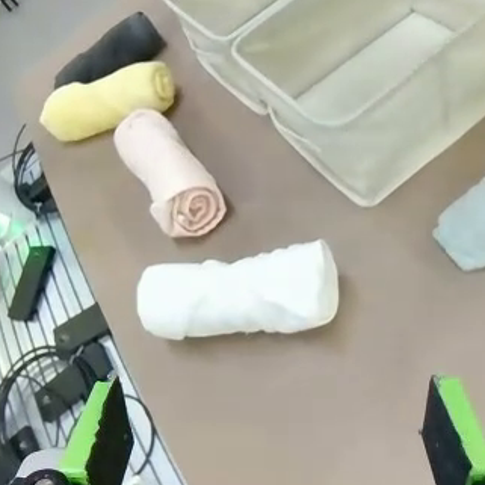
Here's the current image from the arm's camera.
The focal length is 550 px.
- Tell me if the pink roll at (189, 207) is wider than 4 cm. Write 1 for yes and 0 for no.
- 1
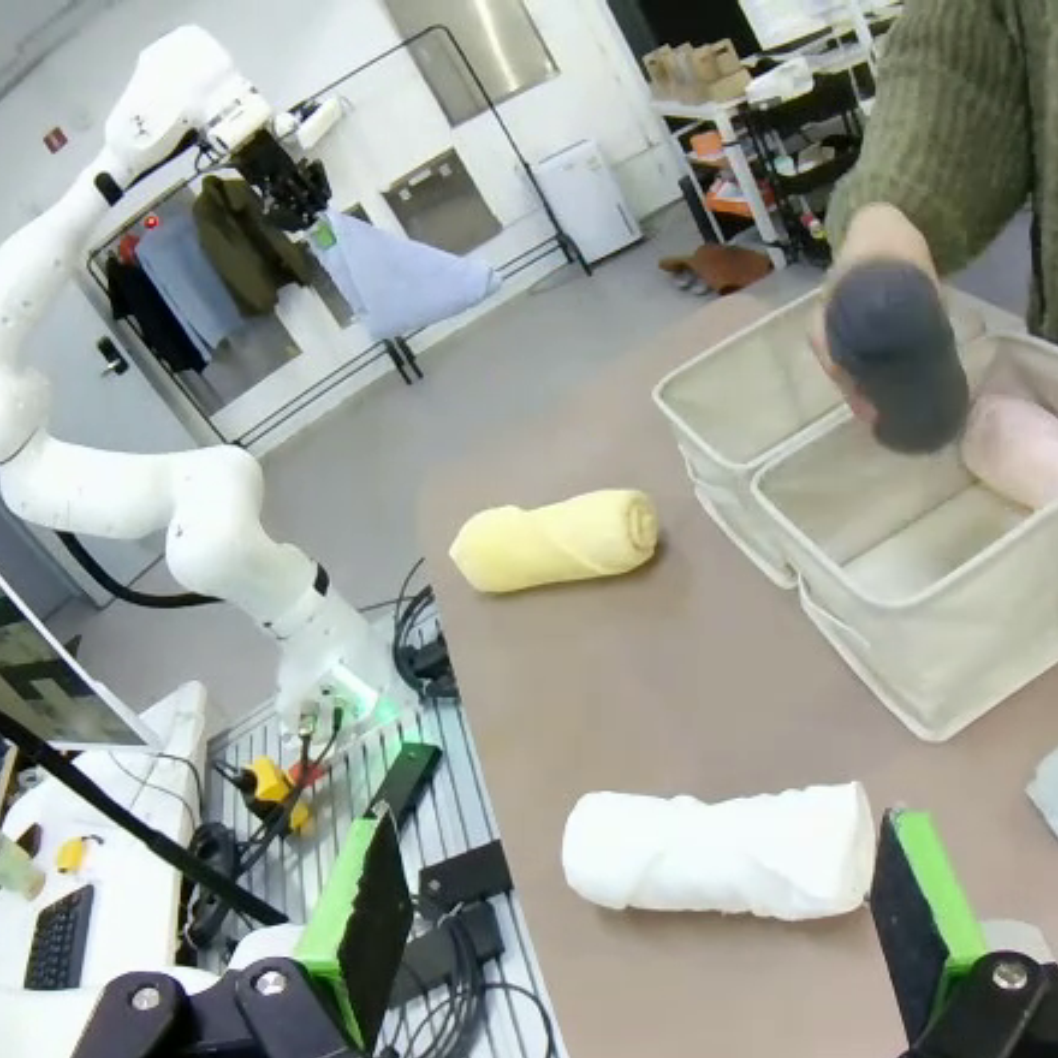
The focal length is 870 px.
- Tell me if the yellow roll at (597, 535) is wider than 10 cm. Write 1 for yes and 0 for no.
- 0
